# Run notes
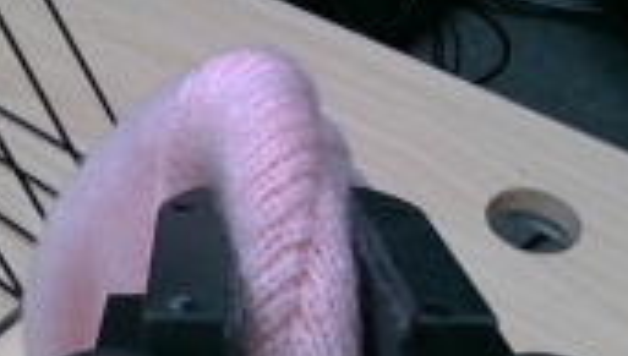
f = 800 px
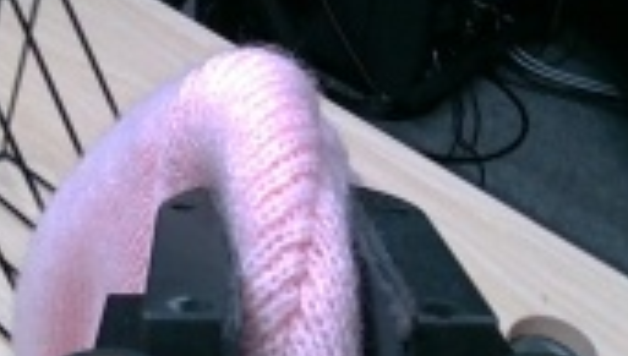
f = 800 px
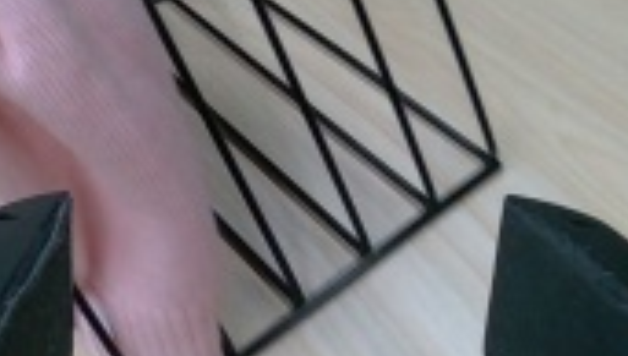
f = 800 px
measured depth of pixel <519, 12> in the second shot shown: 1873 millimeters
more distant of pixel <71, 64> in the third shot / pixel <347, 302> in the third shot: pixel <347, 302> in the third shot
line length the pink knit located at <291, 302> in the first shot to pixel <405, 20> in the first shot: 1635 millimeters
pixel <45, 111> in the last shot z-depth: 189 millimeters
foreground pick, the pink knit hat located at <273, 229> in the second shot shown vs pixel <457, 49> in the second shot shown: the pink knit hat located at <273, 229> in the second shot shown
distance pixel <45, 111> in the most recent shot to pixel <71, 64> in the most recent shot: 14 millimeters
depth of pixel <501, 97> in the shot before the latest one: 1870 millimeters
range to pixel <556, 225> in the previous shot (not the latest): 1590 millimeters
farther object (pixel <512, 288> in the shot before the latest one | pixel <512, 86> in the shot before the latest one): pixel <512, 86> in the shot before the latest one
